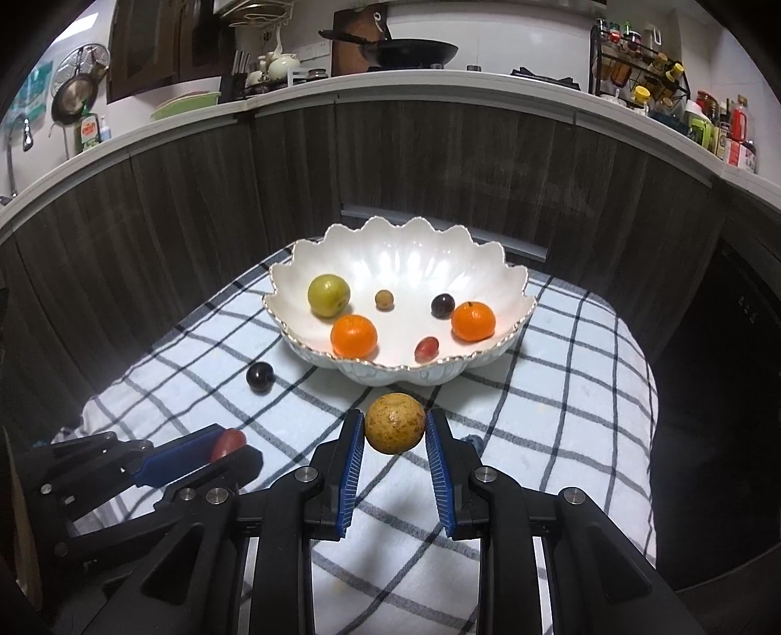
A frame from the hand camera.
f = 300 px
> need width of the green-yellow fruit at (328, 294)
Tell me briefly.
47 mm wide.
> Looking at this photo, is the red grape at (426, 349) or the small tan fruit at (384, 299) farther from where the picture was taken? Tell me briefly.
The small tan fruit is farther.
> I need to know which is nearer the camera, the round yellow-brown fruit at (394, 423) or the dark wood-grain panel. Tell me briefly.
The round yellow-brown fruit is nearer the lens.
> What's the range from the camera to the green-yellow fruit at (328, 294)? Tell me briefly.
I'd say 315 mm.
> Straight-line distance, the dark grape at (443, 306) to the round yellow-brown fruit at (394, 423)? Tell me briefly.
Around 237 mm, point to point.
